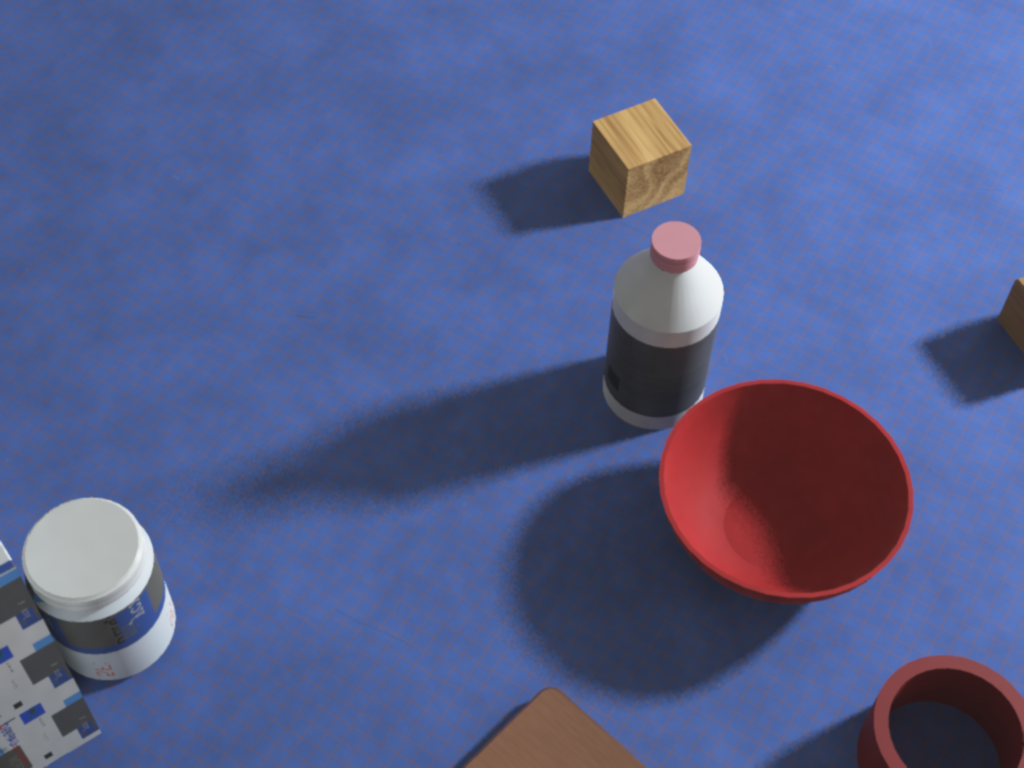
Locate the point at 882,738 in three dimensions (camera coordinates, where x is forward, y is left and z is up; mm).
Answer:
(884, -209, -200)

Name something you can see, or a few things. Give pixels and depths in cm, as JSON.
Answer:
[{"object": "block", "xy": [639, 157], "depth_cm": 112.6}, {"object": "bowl", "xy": [785, 491], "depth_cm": 102.6}]

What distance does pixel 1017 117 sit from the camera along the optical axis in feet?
4.03

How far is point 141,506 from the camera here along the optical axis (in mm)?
1016

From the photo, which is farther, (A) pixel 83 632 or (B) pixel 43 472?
(B) pixel 43 472

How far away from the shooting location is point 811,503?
1021 millimetres

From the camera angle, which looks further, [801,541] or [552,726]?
[801,541]

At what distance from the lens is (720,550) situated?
998 millimetres

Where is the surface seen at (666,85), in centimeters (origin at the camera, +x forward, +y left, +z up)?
(124.1, -12.2, 23.6)

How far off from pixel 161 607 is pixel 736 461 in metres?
0.38

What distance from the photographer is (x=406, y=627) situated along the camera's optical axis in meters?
0.97

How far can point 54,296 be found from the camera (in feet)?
3.65

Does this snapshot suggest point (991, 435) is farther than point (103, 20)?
No

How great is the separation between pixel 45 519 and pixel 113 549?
45mm

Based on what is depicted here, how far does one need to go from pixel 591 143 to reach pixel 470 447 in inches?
10.42

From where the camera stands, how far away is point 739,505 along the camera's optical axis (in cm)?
101.9

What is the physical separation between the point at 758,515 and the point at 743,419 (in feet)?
0.21

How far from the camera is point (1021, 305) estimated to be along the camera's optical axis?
1079 millimetres
